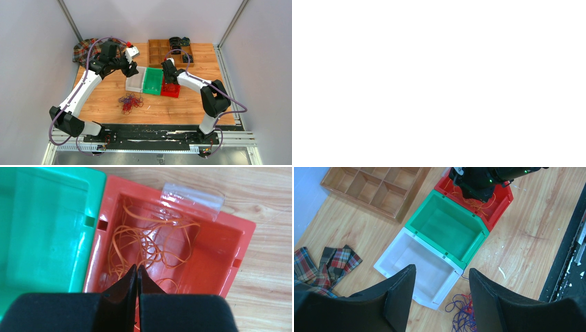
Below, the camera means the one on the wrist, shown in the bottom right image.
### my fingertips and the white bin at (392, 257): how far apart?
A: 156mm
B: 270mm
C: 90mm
B

